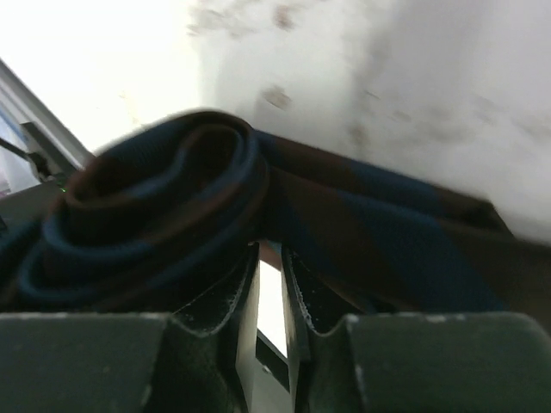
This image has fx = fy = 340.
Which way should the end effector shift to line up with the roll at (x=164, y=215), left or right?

left

